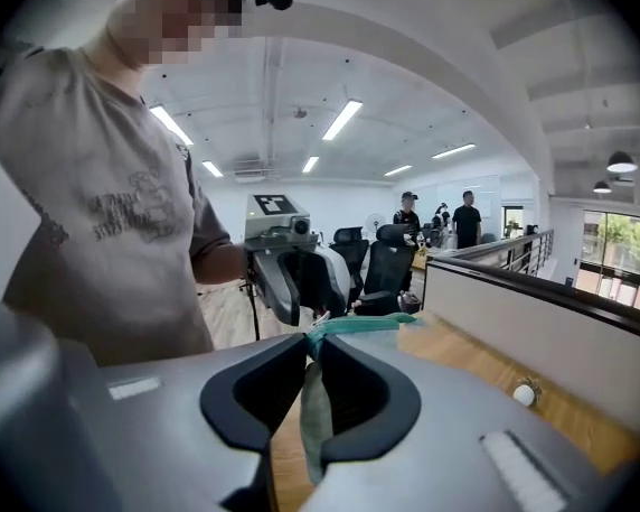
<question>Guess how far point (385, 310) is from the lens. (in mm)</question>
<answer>1215 mm</answer>
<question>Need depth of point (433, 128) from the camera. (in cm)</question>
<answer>338.0 cm</answer>
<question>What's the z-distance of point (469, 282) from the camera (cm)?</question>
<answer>55.3 cm</answer>
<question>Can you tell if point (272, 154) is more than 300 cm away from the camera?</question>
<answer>yes</answer>
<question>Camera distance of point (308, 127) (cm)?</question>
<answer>361.2 cm</answer>
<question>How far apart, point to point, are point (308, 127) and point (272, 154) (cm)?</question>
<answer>151.7 cm</answer>
